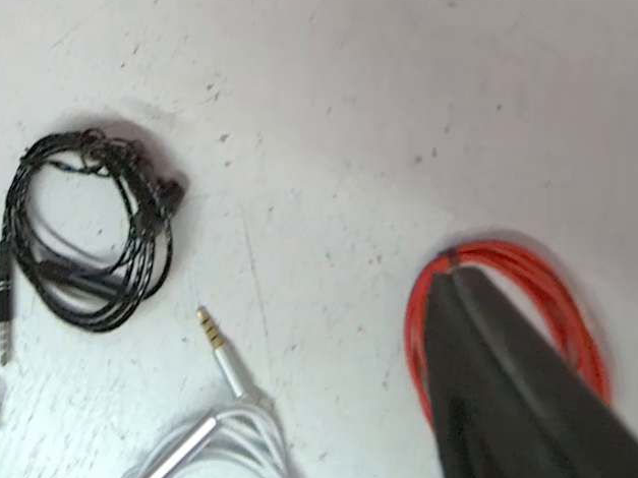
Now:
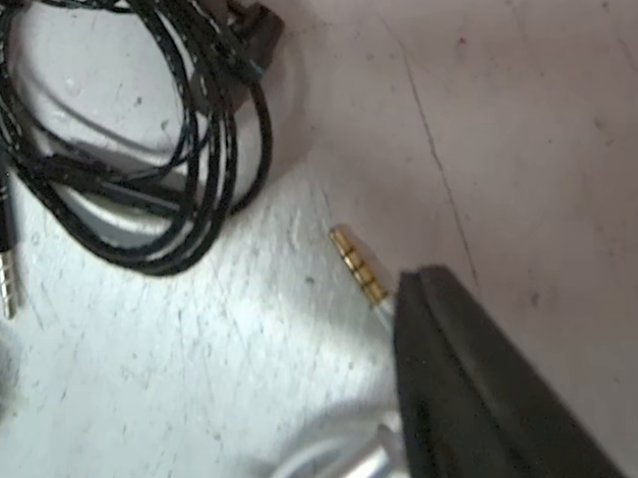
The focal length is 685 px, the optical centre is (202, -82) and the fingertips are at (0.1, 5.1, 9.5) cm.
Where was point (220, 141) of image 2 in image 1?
[145, 255]
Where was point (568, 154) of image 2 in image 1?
[313, 270]
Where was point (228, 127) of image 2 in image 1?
[150, 247]
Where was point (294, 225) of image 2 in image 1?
[179, 306]
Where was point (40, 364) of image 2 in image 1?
[17, 398]
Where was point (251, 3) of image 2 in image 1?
[169, 179]
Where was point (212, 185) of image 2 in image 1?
[136, 281]
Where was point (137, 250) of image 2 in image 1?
[87, 319]
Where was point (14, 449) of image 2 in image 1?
out of view
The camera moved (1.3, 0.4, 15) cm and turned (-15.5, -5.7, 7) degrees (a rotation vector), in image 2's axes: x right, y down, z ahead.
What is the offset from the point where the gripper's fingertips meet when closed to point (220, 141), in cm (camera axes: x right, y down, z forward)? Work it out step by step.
Match in image 1: (145, 255)
Lens distortion: small, but non-square pixels can throw off triangulation
Estimated depth ≈ 14.3 cm
Right of the camera ≈ 0.4 cm
Down from the camera ≈ 4.4 cm
From the fingertips = (right, down, depth) − fingertips = (0.4, 4.4, 14.3) − (0.1, 5.1, 9.5) = (0.3, -0.7, 4.8) cm
Between the fingers? no
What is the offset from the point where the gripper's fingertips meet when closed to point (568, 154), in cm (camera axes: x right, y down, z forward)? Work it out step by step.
Match in image 1: (313, 270)
Lens distortion: small
With the camera's turn undone = (313, 270) rotated by (15.5, 5.7, -7) degrees = (400, 47)
Disparity in x = 400 − 568 = -168 px
Pixels from centre = 400 − 202 = 198 px
Depth = (focal length × move right − pixels from centre × move ahead) ÷ disparity = (685 × 1.3 − 198 × 15) ÷ (-168) = (890.5 − 2970) ÷ (-168) = -2079.5 ÷ (-168) = 12.4 cm
Right of the camera ≈ 6.7 cm
Down from the camera ≈ 4.0 cm
From the fingertips = (right, down, depth) − fingertips = (6.7, 4.0, 12.4) − (0.1, 5.1, 9.5) = (6.6, -1.1, 2.9) cm
Between the fingers? no
